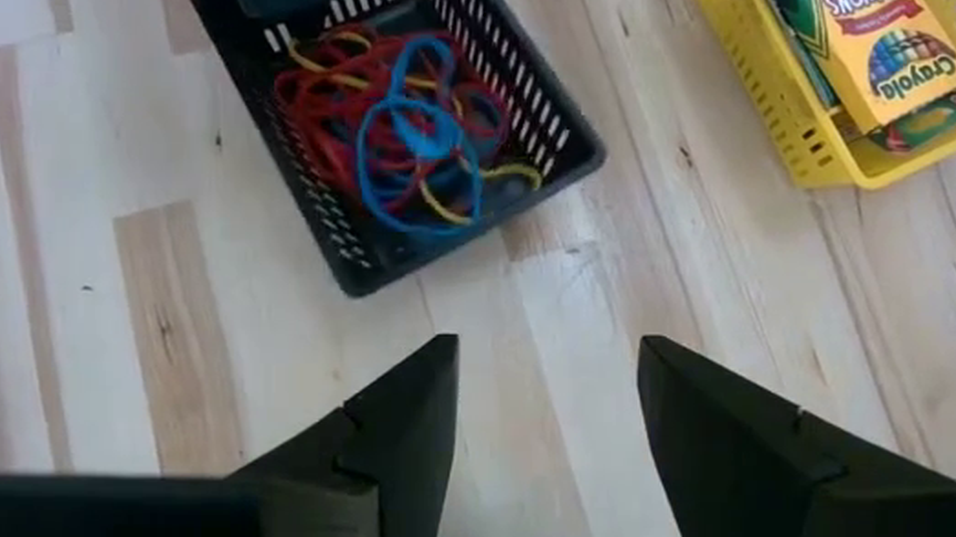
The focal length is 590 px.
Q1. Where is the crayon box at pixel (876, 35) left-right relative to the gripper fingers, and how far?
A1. Right by 0.165 m.

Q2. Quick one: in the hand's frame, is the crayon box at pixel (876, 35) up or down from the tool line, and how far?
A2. Up by 0.056 m.

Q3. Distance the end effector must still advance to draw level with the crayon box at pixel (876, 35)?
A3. 0.194 m.

